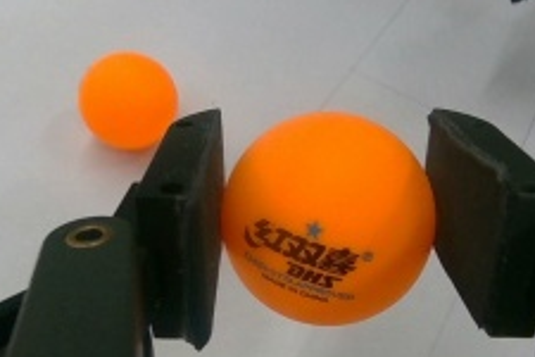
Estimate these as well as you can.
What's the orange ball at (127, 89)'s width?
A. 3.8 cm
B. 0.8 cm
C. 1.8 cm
A
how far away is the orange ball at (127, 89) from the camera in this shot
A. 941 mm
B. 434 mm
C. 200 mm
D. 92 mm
C
